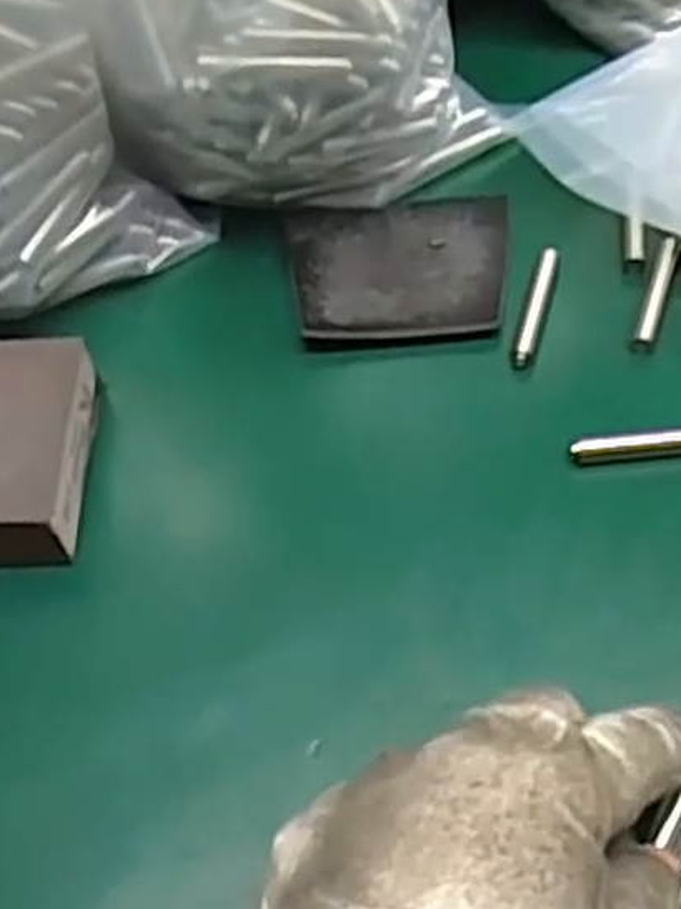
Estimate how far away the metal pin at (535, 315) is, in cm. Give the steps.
Opposite edges: (554, 247), (517, 369)
Actual size ≈ 4.3 cm
Apparent size = sqrt((554 - 517)^2 + (369 - 247)^2) = 127 px
Focal length ≈ 1200 px
Distance from the camera = focal length * actual size / apparent size = 1200 * 4.3 / 127 = 40.6 cm
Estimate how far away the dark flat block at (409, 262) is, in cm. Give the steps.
Opposite edges: (293, 282), (506, 265)
Actual size ≈ 7.3 cm
Apparent size = sqrt((506 - 293)^2 + (282 - 265)^2) = 214 px
Distance from the camera = focal length * actual size / apparent size = 1200 * 7.3 / 214 = 40.9 cm
